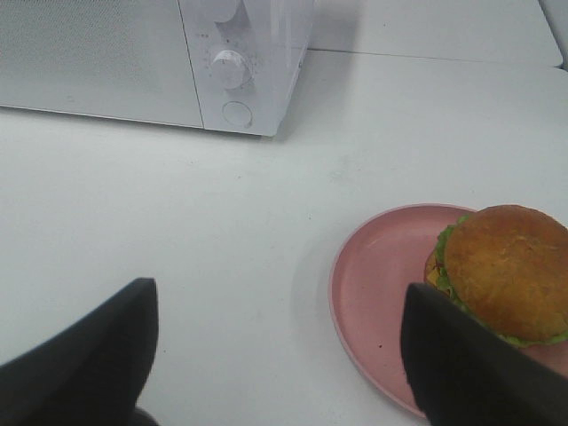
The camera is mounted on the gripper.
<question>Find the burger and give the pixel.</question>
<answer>(508, 265)</answer>
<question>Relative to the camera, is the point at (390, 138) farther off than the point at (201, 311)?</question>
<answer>yes</answer>
